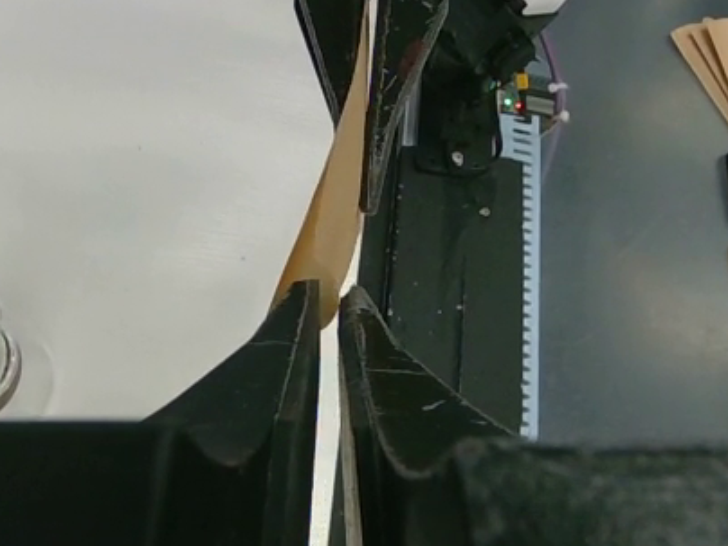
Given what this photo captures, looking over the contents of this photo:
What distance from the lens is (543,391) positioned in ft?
1.93

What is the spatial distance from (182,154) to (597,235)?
0.37 m

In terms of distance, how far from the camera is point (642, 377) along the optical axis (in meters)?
0.61

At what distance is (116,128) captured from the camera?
0.57 m

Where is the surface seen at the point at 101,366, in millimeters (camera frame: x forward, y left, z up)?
(515, 194, -69)

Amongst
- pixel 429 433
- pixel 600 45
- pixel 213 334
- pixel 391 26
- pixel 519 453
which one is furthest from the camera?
pixel 600 45

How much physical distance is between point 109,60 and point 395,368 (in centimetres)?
56.7

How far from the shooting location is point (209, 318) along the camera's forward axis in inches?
21.40

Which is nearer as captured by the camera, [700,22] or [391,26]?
[391,26]

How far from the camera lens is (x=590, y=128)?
0.67 m

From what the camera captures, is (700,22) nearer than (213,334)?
No

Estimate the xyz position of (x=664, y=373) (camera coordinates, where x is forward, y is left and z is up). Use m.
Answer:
(0.617, -0.252, -0.084)

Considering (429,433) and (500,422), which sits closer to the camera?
(429,433)

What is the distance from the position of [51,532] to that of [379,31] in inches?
6.78

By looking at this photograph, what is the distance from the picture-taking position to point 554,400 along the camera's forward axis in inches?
23.16

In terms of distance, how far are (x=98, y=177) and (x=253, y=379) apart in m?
0.51

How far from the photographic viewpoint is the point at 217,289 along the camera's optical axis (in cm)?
55.1

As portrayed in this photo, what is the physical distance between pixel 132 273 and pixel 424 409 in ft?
1.61

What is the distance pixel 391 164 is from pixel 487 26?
152 millimetres

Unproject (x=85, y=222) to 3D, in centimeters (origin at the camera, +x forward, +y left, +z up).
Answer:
(54.0, 21.9, 3.9)

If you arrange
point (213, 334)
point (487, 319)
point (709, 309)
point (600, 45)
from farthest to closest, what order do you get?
point (600, 45) → point (709, 309) → point (487, 319) → point (213, 334)

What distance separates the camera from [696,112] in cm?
70.6

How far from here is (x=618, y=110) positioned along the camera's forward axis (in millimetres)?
685
